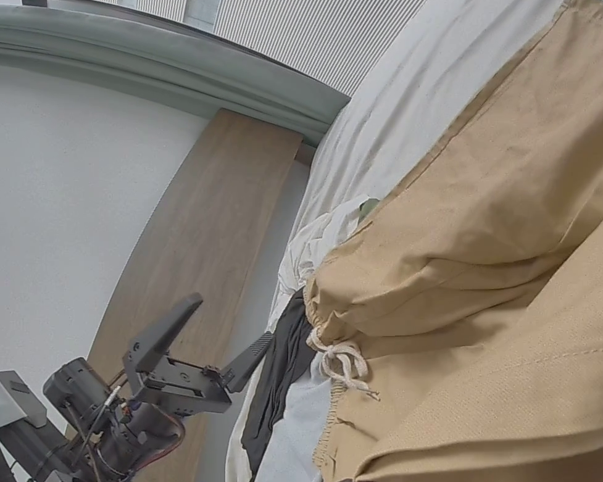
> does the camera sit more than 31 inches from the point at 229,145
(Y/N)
Y
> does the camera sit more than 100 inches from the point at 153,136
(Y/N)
N
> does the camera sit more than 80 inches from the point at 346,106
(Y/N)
N
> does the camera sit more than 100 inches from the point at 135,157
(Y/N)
N
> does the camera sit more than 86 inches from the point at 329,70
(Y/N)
N
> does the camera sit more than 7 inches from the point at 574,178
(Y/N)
N
